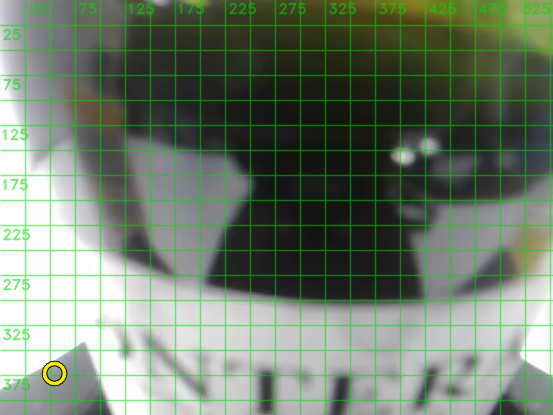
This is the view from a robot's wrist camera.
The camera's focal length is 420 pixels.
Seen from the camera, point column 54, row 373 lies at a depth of 2.8 inches.
